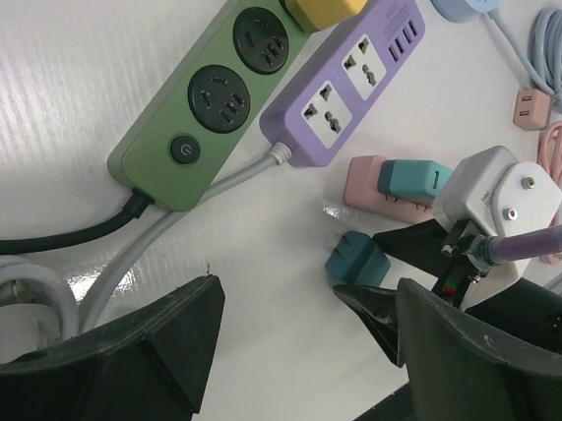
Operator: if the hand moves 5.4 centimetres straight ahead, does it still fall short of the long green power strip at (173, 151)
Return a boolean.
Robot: true
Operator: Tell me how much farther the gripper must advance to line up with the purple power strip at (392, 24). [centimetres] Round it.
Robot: About 22 centimetres.
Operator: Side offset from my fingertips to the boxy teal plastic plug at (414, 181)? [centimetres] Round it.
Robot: Something like 7 centimetres right.
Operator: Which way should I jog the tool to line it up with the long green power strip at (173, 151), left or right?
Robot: Left, I think.
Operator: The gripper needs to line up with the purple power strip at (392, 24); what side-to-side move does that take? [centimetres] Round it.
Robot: 6 centimetres right.
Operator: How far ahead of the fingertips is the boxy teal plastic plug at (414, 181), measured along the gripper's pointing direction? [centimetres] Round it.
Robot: The boxy teal plastic plug at (414, 181) is 13 centimetres ahead.
